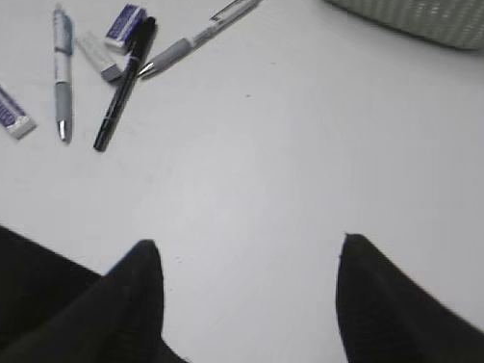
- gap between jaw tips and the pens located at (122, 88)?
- Approximately 309 mm
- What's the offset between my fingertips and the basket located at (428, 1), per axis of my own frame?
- 145 mm to the right / 43 mm up / 297 mm forward
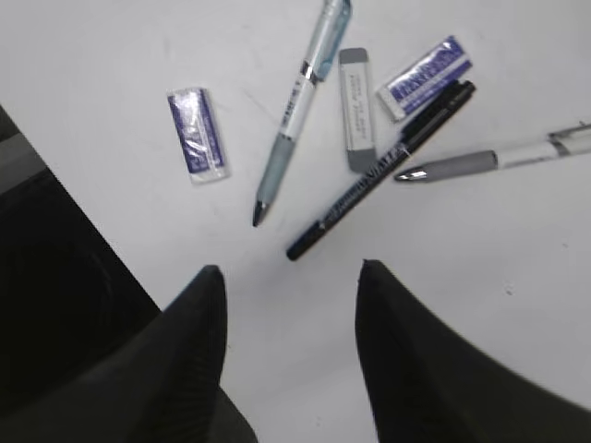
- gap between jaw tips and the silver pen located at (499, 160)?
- Approximately 177 mm
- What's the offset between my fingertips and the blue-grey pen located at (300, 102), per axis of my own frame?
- 7 mm to the right / 22 mm up / 146 mm forward
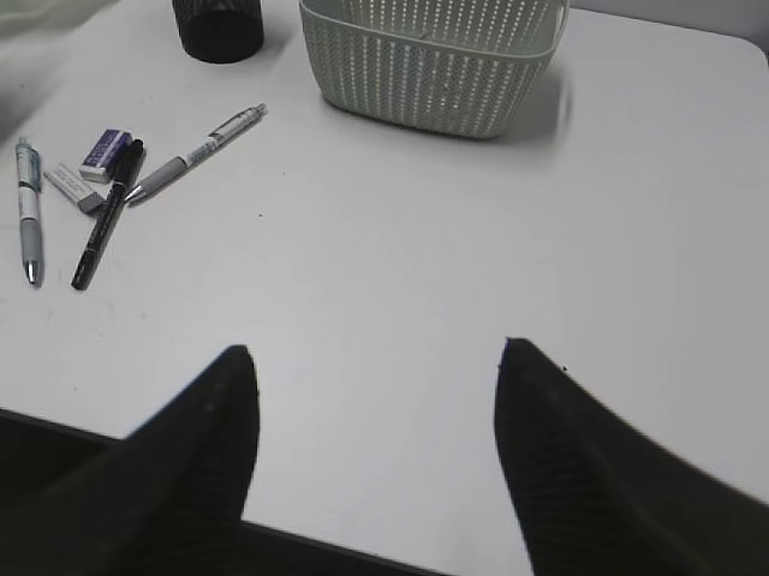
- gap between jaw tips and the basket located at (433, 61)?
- Approximately 359 mm
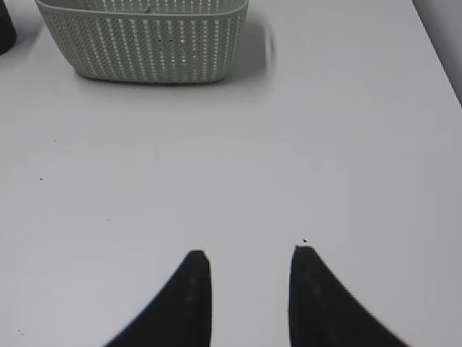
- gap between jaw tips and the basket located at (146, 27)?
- Approximately 364 mm
